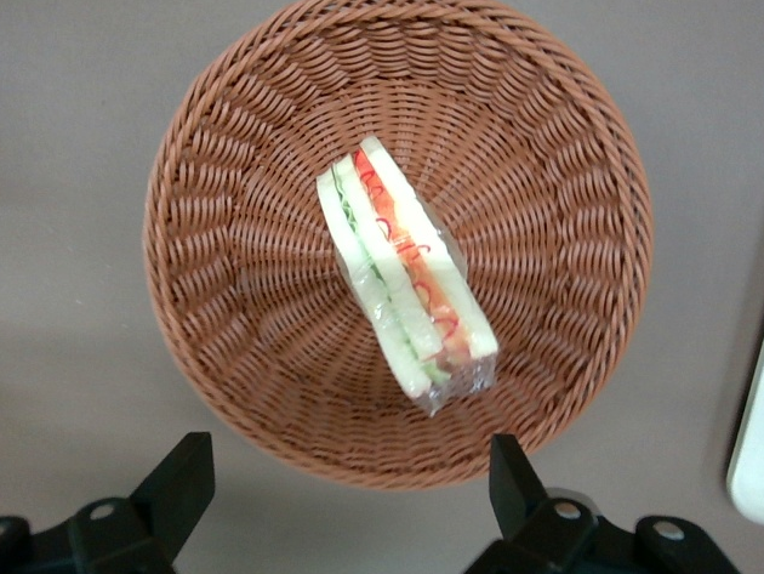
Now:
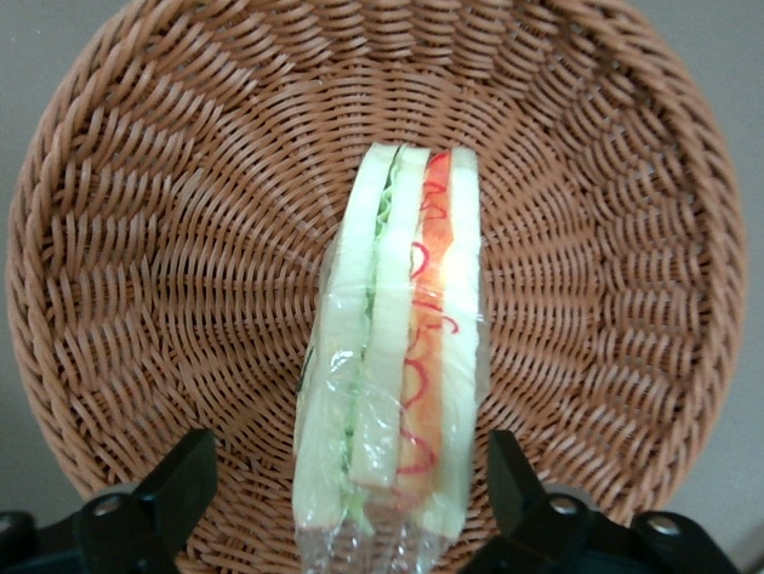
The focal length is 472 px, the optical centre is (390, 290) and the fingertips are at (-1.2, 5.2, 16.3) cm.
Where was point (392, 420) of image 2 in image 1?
[424, 320]
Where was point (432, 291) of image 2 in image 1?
[402, 238]
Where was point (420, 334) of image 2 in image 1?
[411, 266]
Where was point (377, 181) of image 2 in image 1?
[334, 200]
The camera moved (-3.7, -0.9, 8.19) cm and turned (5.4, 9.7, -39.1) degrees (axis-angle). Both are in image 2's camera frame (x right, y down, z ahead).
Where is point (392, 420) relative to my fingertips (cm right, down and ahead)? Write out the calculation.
Same point in image 1: (424, 320)
Lens distortion: small
With the camera's turn undone = (424, 320) rotated by (-5.4, -9.7, 39.1) degrees = (308, 351)
Parallax in x = 308 - 392 = -84 px
Pixels from centre = 308 - 390 = -82 px
Depth = (focal length × move right - pixels from centre × move ahead) / parallax = (472 × (-3.7) - (-82) × 8.19) / (-84) = (-1746.4 - (-671.58)) / (-84) = -1074.82 / (-84) = 12.8 cm
Right of the camera = (x - centre x) × depth / focal length = (392 - 390) × 12.8 / 472 = 0.1 cm
Down from the camera = (y - centre y) × depth / focal length = (420 - 290) × 12.8 / 472 = 3.5 cm
Offset = (right, down, depth) - fingertips = (0.1, 3.5, 12.8) - (-1.2, 5.2, 16.3) = (1.3, -1.7, -3.5) cm
Between the fingers? no
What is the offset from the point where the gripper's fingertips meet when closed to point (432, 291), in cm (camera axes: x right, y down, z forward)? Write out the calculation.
Same point in image 1: (402, 238)
Lens distortion: small
With the camera's turn undone = (402, 238) rotated by (-5.4, -9.7, 39.1) degrees = (343, 272)
Parallax in x = 343 - 432 = -89 px
Pixels from centre = 343 - 390 = -47 px
Depth = (focal length × move right - pixels from centre × move ahead) / parallax = (472 × (-3.7) - (-47) × 8.19) / (-89) = (-1746.4 - (-384.93)) / (-89) = -1361.47 / (-89) = 15.3 cm
Right of the camera = (x - centre x) × depth / focal length = (432 - 390) × 15.3 / 472 = 1.4 cm
Down from the camera = (y - centre y) × depth / focal length = (291 - 290) × 15.3 / 472 = 0.0 cm
Offset = (right, down, depth) - fingertips = (1.4, 0.0, 15.3) - (-1.2, 5.2, 16.3) = (2.6, -5.2, -1.0) cm
Between the fingers? no
